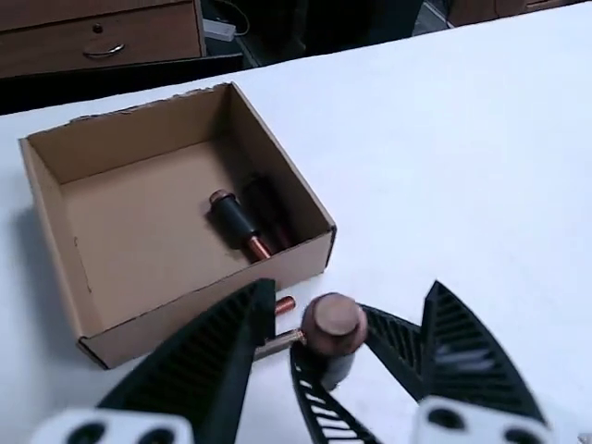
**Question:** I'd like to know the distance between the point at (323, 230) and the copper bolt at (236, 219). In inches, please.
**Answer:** 2.4 in

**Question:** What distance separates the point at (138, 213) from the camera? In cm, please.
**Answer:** 28.4 cm

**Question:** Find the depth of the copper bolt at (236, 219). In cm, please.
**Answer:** 27.4 cm

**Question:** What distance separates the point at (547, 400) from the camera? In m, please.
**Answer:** 0.248 m

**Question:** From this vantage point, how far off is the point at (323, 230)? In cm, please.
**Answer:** 24.7 cm

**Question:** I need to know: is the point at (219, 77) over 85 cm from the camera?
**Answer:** Nope

